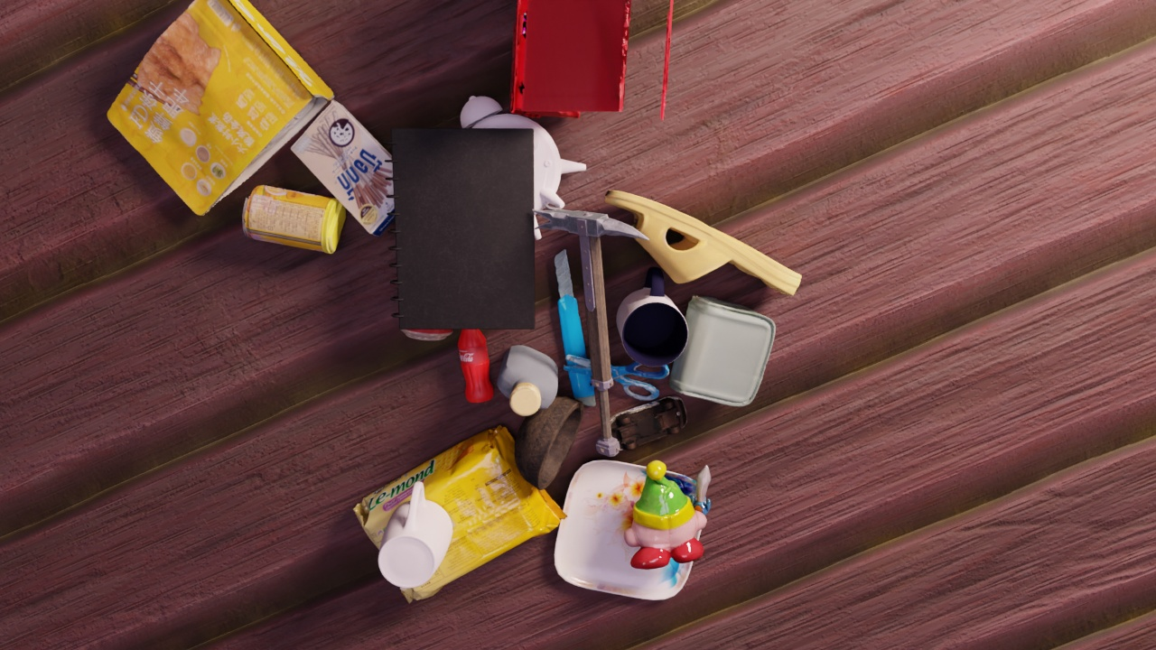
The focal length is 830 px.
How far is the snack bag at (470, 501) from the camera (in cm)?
108.0
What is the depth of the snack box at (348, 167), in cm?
98.6
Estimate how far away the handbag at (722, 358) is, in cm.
103.9
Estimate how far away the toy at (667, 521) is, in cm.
105.7
